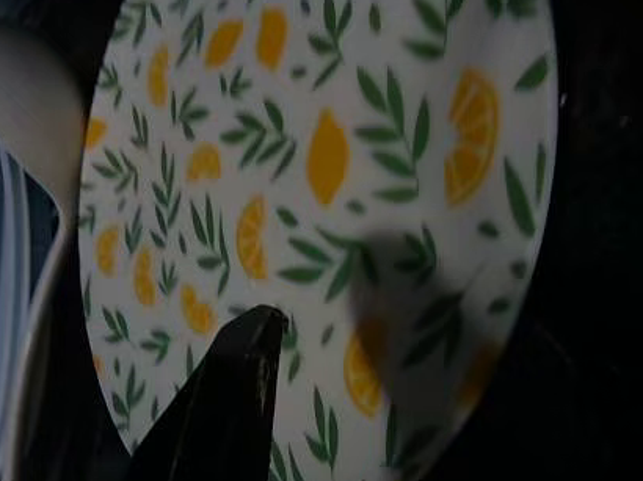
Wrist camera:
Question: How far into the scene is the plate seen at (330, 177), counting from the camera? No need to be exact.
Answer: about 15 cm

Question: Quick one: depth of the surface at (27, 85)? No need to be exact.
Answer: about 25 cm

Question: need distance the plate seen at (330, 177) to the surface at (414, 257)
No need to be exact.
Answer: about 3 cm

Question: Say the depth of the surface at (414, 257). No need to be exact.
Answer: about 13 cm

Question: From the camera's point of view, is the surface at (425, 315) or the surface at (210, 38) farther away?
Answer: the surface at (210, 38)

